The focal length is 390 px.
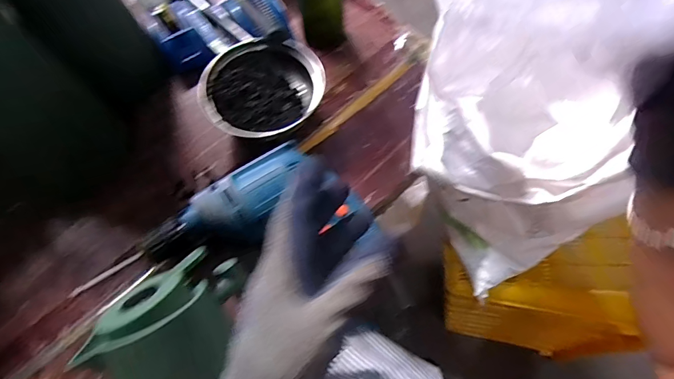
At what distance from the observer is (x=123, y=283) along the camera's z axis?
1.566 feet

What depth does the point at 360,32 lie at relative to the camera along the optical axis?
60.6 cm

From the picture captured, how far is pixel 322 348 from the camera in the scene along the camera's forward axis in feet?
0.675

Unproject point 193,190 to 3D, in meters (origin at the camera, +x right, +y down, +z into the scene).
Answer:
(-0.185, 0.002, 0.505)

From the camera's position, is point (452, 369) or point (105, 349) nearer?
point (105, 349)

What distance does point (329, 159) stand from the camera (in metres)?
0.527

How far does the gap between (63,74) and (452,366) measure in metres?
1.201

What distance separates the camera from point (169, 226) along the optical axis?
17.49 inches

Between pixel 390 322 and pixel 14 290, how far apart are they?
0.986 metres

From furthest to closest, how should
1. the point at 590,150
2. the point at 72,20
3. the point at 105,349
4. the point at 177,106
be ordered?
1. the point at 177,106
2. the point at 72,20
3. the point at 590,150
4. the point at 105,349

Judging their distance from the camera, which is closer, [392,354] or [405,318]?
[392,354]

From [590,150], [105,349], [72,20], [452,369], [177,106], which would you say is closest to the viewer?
[105,349]

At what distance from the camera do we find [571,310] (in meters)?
0.579

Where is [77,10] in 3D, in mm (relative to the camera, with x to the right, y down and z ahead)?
(-309, -214, 465)

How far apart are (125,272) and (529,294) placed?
56.8 centimetres

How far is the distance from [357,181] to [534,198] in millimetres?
210

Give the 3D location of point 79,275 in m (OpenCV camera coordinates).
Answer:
(-0.313, 0.105, 0.475)

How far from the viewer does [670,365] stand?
28.8cm

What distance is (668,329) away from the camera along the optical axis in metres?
0.274

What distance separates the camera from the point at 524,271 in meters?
0.587

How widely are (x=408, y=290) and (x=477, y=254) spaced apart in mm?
650

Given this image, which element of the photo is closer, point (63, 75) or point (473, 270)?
point (63, 75)
